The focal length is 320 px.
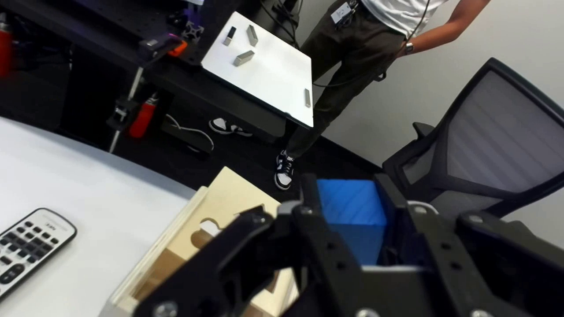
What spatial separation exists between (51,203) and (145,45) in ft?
0.707

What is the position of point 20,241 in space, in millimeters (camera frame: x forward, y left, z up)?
(317, 259, -81)

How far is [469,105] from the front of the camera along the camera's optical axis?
49.28 inches

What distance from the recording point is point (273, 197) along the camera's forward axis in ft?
5.704

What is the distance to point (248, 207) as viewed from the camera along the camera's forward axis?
36.4cm

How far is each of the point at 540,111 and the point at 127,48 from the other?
1.213 metres

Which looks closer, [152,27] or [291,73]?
[152,27]

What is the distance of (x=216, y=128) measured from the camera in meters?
1.845

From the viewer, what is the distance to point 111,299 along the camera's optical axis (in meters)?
0.230

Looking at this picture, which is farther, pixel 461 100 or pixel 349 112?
pixel 349 112

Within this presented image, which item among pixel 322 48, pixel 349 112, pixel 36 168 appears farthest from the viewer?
pixel 349 112

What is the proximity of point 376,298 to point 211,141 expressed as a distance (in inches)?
67.69

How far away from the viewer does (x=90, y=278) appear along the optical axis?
1.153ft

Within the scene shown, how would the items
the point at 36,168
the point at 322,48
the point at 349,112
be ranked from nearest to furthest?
the point at 36,168 < the point at 322,48 < the point at 349,112

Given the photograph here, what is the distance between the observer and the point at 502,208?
116.2 cm

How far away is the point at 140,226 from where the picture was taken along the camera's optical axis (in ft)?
1.384

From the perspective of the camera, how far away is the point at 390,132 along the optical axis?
7.518ft

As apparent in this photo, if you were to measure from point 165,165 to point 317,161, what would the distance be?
1.096 m

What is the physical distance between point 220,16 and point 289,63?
0.523ft

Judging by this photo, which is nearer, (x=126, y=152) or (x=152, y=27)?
(x=152, y=27)

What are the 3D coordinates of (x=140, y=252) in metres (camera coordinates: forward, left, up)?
(0.399, 0.178, -0.115)

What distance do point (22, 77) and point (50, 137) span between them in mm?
1244

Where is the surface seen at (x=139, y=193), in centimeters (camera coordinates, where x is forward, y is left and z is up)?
(45.2, 20.3, -4.9)
